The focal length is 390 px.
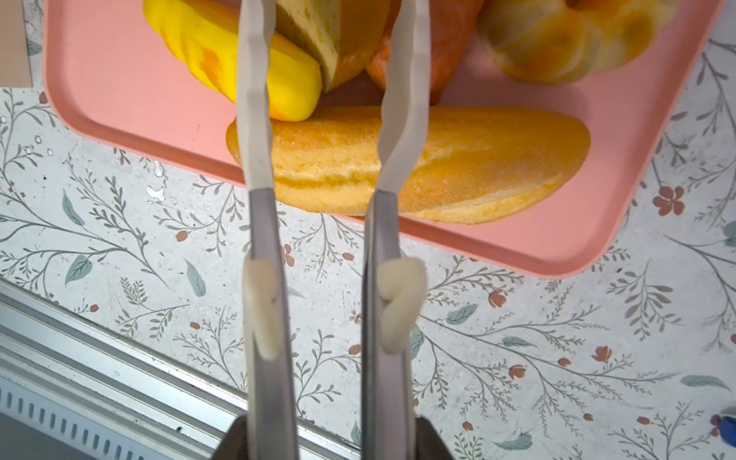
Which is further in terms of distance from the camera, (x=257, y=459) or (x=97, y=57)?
(x=97, y=57)

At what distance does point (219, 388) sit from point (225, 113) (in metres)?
0.208

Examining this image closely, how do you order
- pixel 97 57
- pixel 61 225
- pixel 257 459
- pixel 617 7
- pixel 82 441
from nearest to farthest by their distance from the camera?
1. pixel 257 459
2. pixel 617 7
3. pixel 97 57
4. pixel 61 225
5. pixel 82 441

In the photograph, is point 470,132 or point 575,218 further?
point 575,218

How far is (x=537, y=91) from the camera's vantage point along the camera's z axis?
0.237 metres

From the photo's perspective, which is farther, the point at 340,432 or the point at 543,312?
the point at 340,432

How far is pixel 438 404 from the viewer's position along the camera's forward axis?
0.303m

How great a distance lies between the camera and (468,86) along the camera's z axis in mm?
237

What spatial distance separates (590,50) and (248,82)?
17.2 centimetres

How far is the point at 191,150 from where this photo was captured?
0.255 metres

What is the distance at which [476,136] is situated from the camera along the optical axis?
191 millimetres

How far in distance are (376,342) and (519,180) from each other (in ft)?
0.485

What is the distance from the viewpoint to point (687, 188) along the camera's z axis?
0.825ft

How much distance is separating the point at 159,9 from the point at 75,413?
333 mm

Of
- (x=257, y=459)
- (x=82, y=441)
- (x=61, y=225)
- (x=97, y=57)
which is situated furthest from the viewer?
(x=82, y=441)

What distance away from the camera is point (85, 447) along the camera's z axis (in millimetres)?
336

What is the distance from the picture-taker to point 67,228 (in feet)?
0.917

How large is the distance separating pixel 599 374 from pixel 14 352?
47.5 centimetres

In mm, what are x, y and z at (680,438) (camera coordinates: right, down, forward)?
(220, 138, 299)

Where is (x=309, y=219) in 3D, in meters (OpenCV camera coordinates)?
(-0.042, -0.007, 0.268)

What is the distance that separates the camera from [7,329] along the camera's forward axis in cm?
31.0

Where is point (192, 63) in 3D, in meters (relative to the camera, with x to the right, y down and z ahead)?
(-0.091, -0.081, 0.188)

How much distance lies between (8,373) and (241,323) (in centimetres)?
22.9
